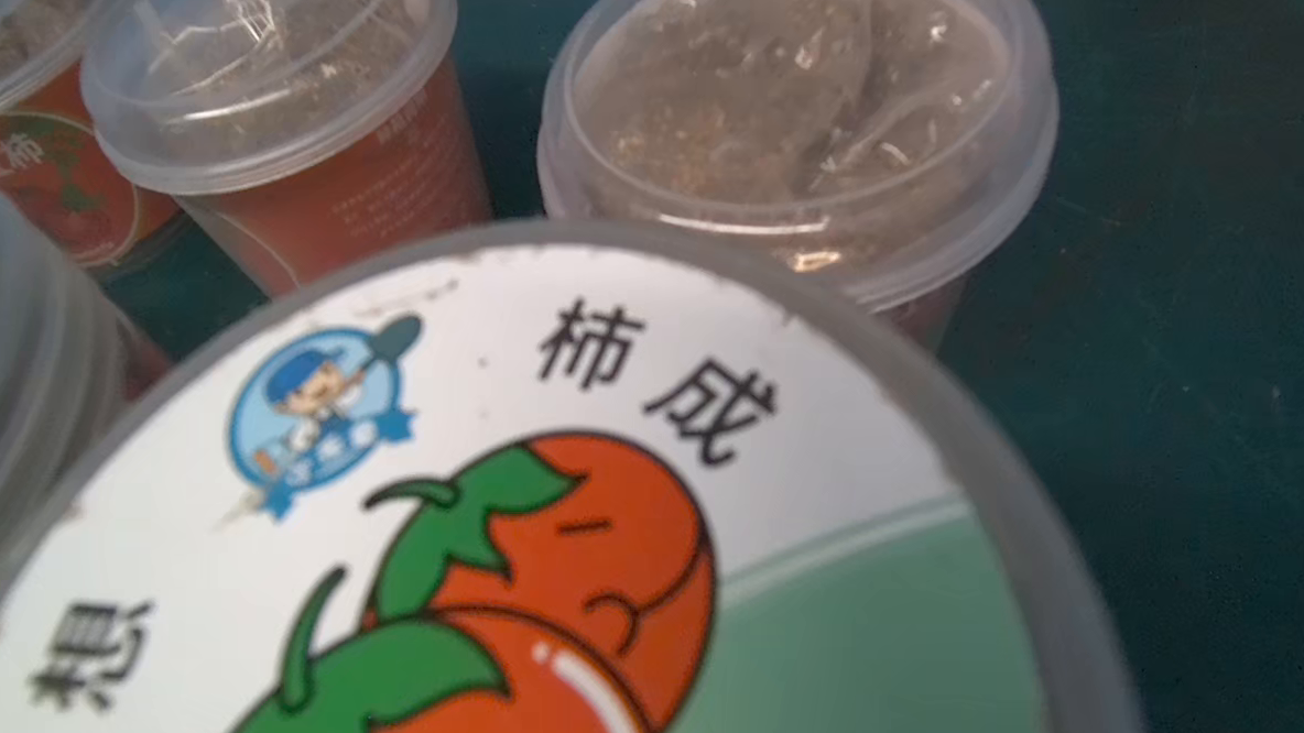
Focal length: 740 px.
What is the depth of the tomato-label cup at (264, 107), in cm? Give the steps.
Real size ≈ 7.4 cm
Endpoints: (116, 162), (452, 39)
Size in pixels = √((452 − 116)² + (162 − 39)²) = 358 px
Depth = focal length × real size / size in pixels = 740 × 7.4 / 358 = 15.3 cm
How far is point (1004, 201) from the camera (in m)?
0.110
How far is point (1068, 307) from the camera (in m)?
0.165
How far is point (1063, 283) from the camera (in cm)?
16.9
